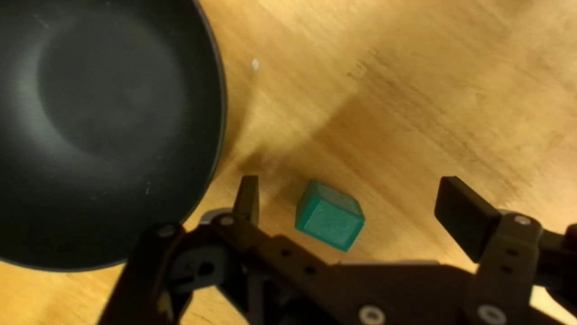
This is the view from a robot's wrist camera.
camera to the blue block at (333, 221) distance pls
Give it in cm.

18.5 centimetres.

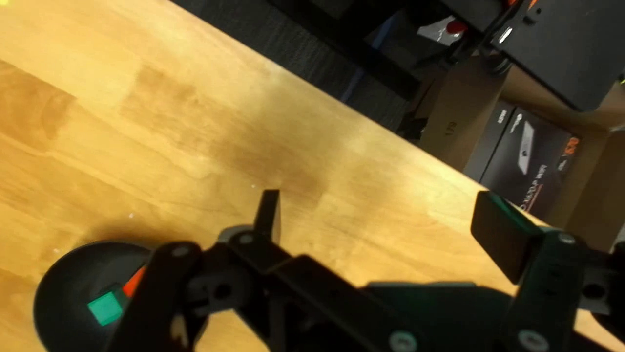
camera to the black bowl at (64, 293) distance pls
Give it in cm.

42.5 centimetres.

